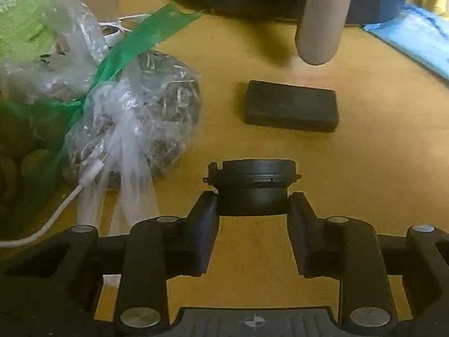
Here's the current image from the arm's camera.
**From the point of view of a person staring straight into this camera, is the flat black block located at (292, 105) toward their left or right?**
left

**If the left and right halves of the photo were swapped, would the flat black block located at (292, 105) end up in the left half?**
yes

